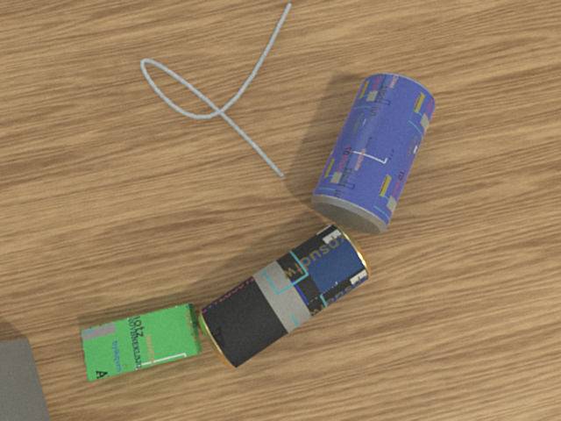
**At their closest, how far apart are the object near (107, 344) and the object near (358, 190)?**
About 5.1 in

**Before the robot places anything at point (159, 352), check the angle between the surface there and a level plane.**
About 0°

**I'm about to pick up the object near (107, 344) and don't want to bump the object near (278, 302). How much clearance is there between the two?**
About 0.3 in

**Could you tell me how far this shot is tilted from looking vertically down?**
About 12°

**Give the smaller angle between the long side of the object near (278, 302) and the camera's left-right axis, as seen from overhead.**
About 33°

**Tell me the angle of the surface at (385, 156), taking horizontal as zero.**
About 13°

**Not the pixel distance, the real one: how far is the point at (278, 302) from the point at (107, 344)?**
About 5.6 in

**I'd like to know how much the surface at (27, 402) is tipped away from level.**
About 90°

